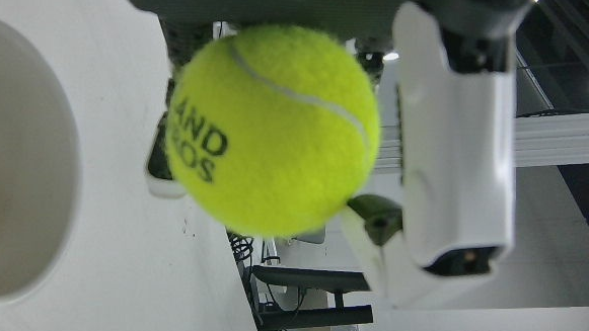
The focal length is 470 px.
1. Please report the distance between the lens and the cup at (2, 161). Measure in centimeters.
about 19.9 centimeters
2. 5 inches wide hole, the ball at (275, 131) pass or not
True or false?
true
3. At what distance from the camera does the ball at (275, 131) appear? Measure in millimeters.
about 101 millimeters
